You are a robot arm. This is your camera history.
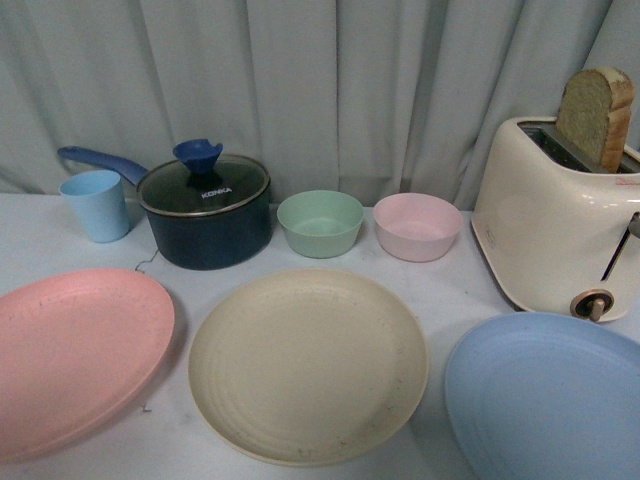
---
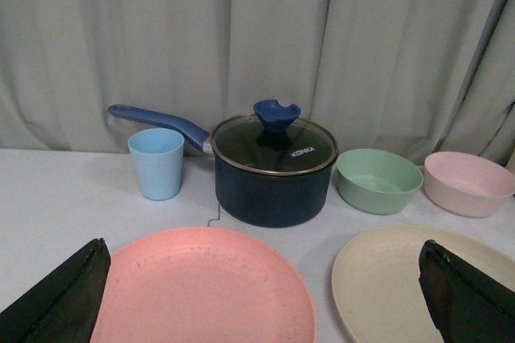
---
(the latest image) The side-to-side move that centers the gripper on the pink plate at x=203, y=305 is 2.7 centimeters to the left.
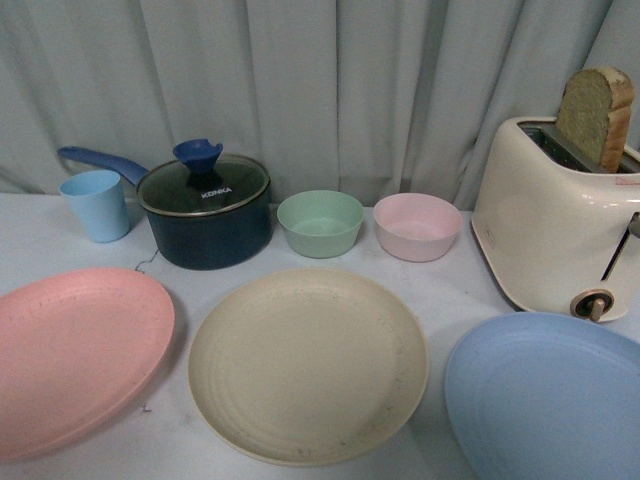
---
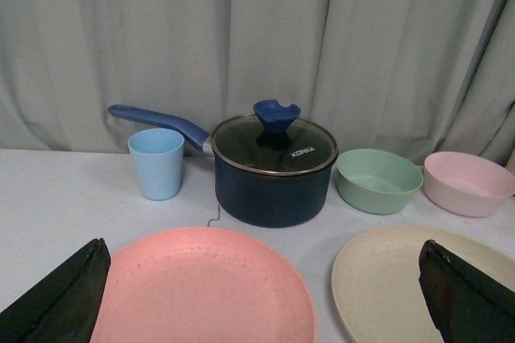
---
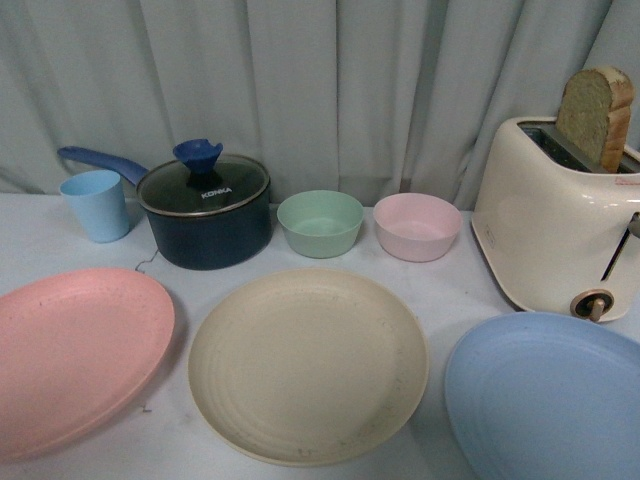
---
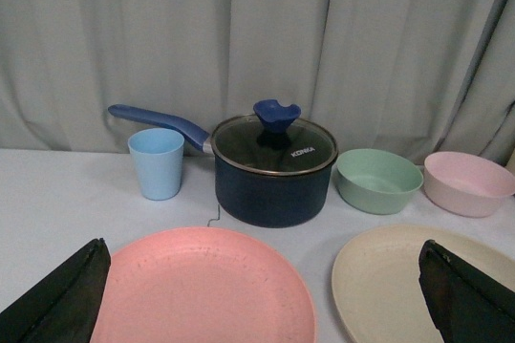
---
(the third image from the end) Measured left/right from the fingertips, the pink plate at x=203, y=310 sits 2.7 centimeters to the left.
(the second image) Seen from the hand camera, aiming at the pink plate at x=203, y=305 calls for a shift down.
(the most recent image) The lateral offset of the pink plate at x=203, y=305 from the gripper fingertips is 2.7 centimeters to the left.
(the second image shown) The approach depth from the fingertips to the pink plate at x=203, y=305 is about 19.0 centimeters.
